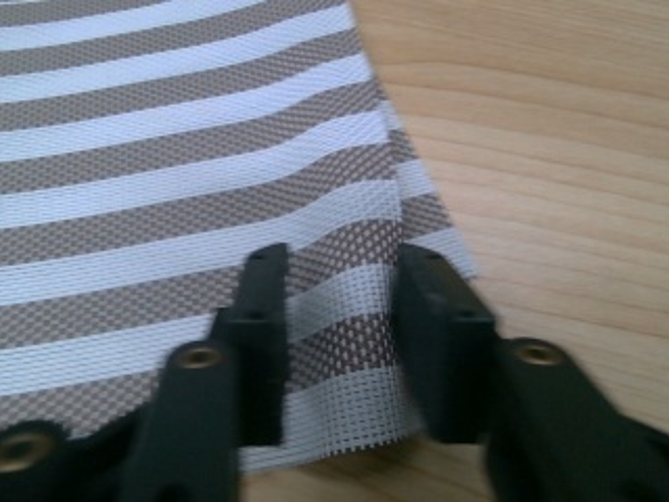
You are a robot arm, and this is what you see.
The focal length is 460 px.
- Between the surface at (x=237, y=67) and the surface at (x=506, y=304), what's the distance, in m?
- 0.117 metres.
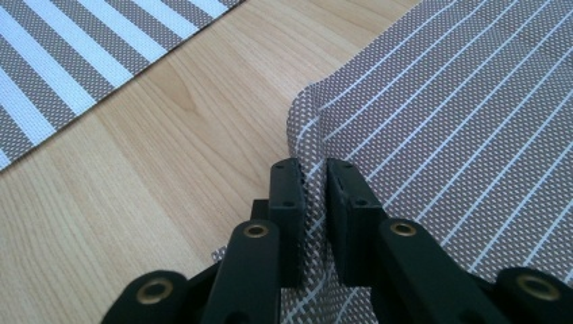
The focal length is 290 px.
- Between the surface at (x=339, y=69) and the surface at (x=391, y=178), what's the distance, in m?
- 0.069 metres.
